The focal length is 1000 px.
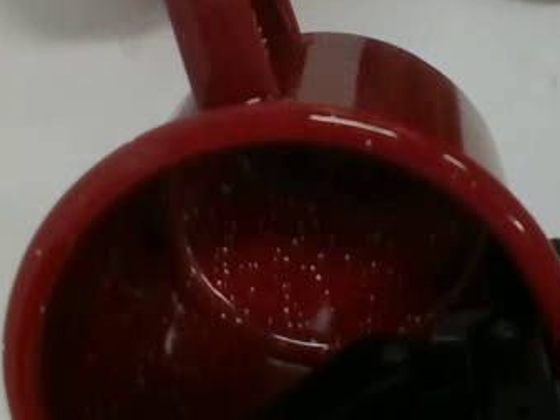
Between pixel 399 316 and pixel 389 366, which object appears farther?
pixel 399 316

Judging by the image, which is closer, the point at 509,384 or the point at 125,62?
the point at 509,384

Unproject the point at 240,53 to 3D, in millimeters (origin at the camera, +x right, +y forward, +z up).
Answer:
(-6, 157, 24)

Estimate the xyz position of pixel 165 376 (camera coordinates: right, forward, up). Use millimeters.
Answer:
(-23, 206, -33)

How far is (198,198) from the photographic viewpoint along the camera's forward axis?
0.697 feet

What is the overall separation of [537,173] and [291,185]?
0.175 metres

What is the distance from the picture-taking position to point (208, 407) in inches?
8.20

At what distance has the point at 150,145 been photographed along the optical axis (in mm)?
149

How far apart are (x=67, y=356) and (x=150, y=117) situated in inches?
10.30

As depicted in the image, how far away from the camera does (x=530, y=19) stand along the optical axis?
371mm

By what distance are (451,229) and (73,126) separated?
27.4cm

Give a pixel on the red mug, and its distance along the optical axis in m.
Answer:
[289,281], 0.221 m

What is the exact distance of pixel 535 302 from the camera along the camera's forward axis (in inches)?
5.95

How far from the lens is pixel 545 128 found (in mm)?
363

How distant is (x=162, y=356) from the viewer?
20.7cm

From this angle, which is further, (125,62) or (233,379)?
(125,62)

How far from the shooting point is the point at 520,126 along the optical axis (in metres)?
0.366
